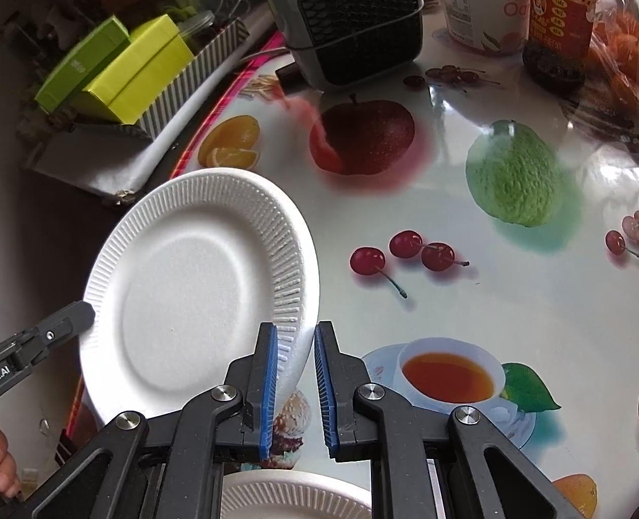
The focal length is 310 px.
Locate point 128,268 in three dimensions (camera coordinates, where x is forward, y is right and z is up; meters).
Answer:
(0.183, -0.128, -0.007)

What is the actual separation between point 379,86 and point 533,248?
180 millimetres

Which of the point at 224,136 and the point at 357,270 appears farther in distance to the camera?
the point at 224,136

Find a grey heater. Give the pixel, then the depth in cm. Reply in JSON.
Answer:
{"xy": [353, 7], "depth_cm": 16.3}

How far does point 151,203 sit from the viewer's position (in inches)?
7.20

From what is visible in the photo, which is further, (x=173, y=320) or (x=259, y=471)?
(x=173, y=320)

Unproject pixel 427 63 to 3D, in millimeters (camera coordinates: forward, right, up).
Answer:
(235, 103, 177)

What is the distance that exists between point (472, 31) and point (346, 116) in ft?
0.524

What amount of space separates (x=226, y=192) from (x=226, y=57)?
1.037ft

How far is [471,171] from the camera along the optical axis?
185 millimetres

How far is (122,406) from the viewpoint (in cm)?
14.2

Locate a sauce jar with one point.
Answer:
[559, 12]

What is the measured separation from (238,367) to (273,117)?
231 mm

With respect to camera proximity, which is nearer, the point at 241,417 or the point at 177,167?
the point at 241,417

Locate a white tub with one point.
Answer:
(481, 2)

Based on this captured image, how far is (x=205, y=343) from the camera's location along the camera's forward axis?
0.149 metres

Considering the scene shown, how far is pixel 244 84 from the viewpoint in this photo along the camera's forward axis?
0.298 meters

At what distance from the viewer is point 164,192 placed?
7.13 inches

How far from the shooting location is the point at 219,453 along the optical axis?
64 mm

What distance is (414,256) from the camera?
17.6 cm
